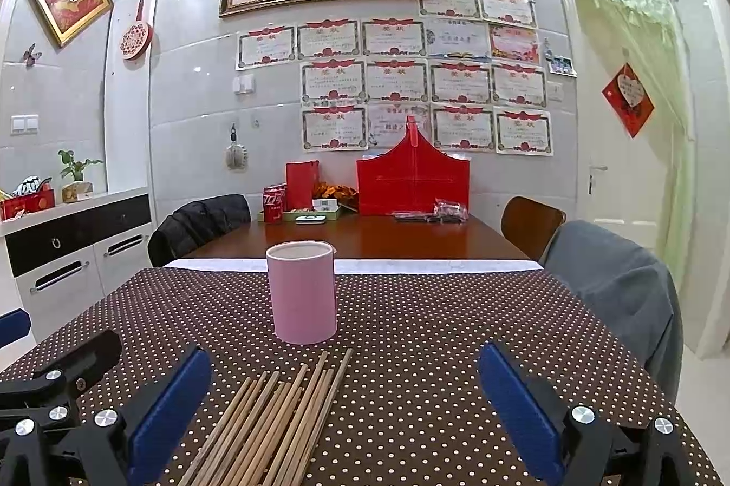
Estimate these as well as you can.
Please tell me how long the pink cup is. Answer in centimetres.
13.2 cm
